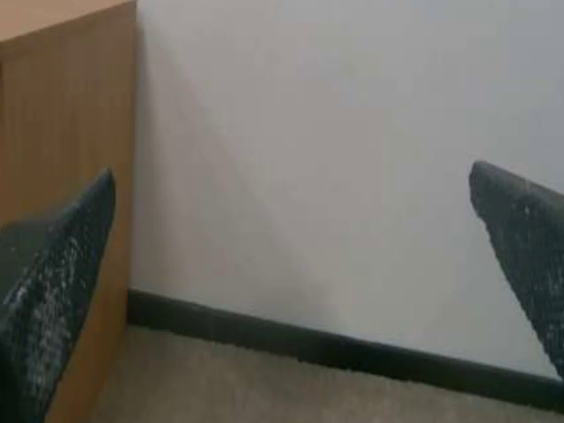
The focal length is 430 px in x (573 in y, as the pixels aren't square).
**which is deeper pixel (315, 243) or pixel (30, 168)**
pixel (315, 243)

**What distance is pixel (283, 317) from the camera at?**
about 825 millimeters

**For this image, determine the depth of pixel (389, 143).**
about 711 millimeters

